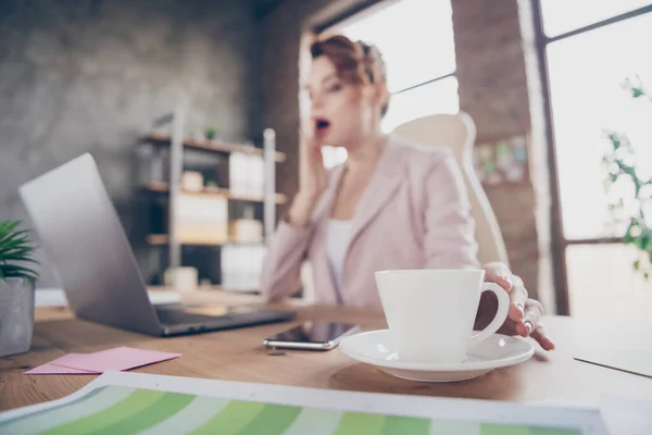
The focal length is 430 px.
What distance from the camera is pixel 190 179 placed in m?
3.52

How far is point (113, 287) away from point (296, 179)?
3505 millimetres

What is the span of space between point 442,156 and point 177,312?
894 mm

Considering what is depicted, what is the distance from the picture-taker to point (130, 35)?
3.62 meters

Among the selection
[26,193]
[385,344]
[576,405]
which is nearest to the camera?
[576,405]

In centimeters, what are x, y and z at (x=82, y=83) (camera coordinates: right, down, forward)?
(-189, -104, 334)

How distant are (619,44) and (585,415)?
3.13m

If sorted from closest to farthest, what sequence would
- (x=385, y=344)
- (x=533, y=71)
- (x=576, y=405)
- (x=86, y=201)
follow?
(x=576, y=405) → (x=385, y=344) → (x=86, y=201) → (x=533, y=71)

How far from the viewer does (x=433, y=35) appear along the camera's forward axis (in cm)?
340

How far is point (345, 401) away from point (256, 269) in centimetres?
349

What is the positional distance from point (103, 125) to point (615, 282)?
3.80m

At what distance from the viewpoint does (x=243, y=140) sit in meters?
4.26

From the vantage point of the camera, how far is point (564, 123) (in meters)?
2.84

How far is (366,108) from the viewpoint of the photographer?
1441 millimetres

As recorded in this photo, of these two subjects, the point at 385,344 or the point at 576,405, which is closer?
the point at 576,405

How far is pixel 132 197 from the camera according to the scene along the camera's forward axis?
3473 mm

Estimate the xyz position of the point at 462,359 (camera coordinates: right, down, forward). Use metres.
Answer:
(0.13, 0.14, 0.42)

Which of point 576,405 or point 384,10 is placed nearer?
point 576,405

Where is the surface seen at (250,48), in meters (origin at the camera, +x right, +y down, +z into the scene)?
(-0.78, -1.75, 4.46)

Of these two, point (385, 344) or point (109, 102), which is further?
point (109, 102)

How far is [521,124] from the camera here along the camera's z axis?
9.12ft

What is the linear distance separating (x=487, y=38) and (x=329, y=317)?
277 centimetres

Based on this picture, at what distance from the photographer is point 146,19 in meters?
3.73
